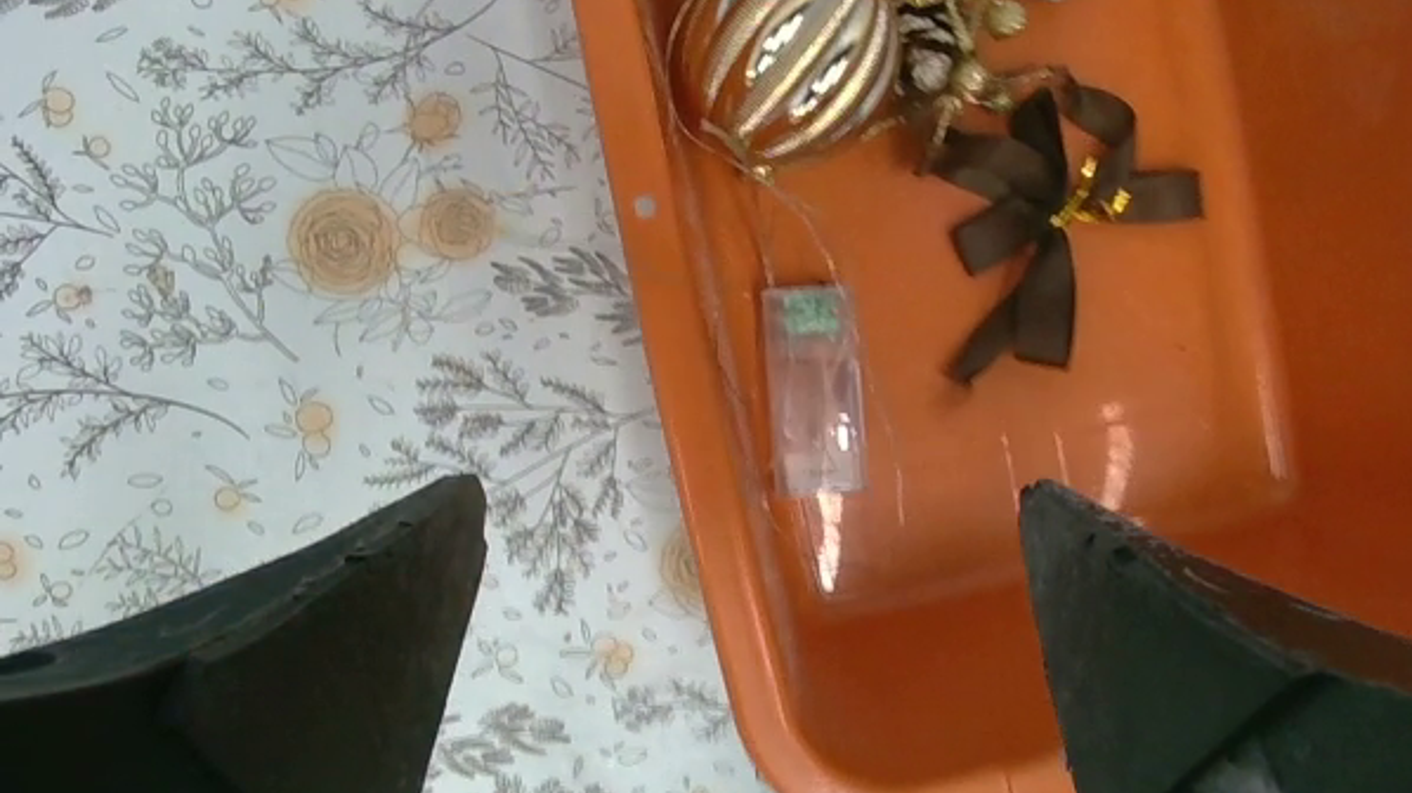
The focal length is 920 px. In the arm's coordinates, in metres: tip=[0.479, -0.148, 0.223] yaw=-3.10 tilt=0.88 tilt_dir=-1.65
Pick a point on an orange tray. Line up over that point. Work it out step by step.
Orange tray: pixel (1283, 388)
Spot straight below the gripper: (697, 448)
Error right in the image ≈ 0.249 m
Error up in the image ≈ 0.017 m
Image right, in the arm's axes = (cos(yaw), sin(yaw)) = (cos(-3.10), sin(-3.10)) = (-0.999, -0.042)
Image up, in the arm's axes = (-sin(yaw), cos(yaw)) = (0.042, -0.999)
Move = error right * image right + error up * image up = 0.249 * (-0.999, -0.042) + 0.017 * (0.042, -0.999) = (-0.248, -0.027) m
New position = tip + move = (0.479, -0.148) + (-0.248, -0.027) = (0.231, -0.175) m
Distance to move = sqrt((-0.248)^2 + (-0.027)^2) = 0.249 m
Lined up before moving (within 0.02 m)? 0.249 >= 0.02, so no
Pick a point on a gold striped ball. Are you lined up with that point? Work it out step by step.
Gold striped ball: pixel (785, 48)
Spot straight below the gripper: (697, 448)
Error right in the image ≈ 0.028 m
Error up in the image ≈ 0.118 m
Image right, in the arm's axes = (cos(yaw), sin(yaw)) = (cos(-3.10), sin(-3.10)) = (-0.999, -0.042)
Image up, in the arm's axes = (-sin(yaw), cos(yaw)) = (0.042, -0.999)
Move = error right * image right + error up * image up = 0.028 * (-0.999, -0.042) + 0.118 * (0.042, -0.999) = (-0.023, -0.119) m
New position = tip + move = (0.479, -0.148) + (-0.023, -0.119) = (0.456, -0.267) m
Distance to move = sqrt((-0.023)^2 + (-0.119)^2) = 0.121 m
Lined up (within 0.02 m)? 0.121 >= 0.02, so no
